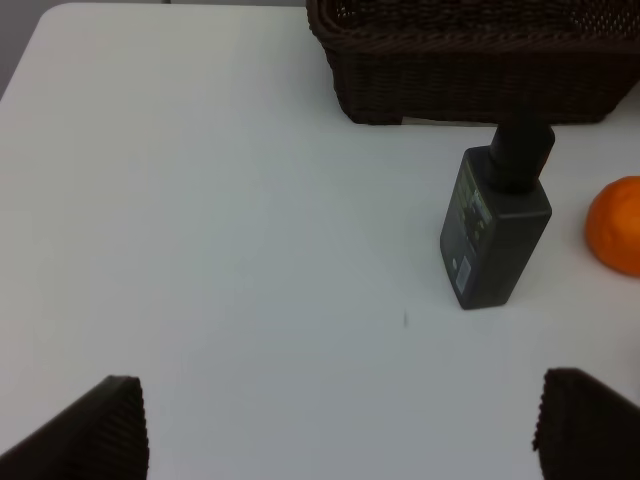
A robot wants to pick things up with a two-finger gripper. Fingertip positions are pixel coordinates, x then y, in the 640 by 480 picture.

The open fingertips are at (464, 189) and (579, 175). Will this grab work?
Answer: Yes

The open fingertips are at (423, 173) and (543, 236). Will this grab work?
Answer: No

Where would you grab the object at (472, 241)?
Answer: [[453, 143], [569, 202]]

